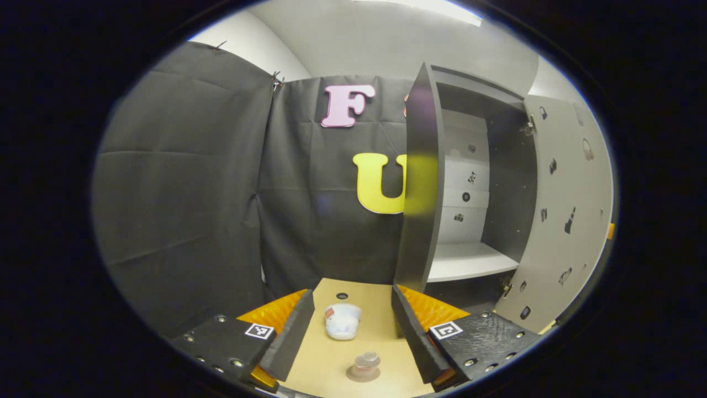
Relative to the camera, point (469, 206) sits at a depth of 609 millimeters.
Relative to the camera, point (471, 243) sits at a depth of 605 millimeters.
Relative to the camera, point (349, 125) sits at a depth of 838 millimeters.
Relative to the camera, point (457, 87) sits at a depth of 322 millimeters.
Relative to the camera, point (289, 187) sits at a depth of 859 millimeters.
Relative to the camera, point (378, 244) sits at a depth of 848 millimeters.
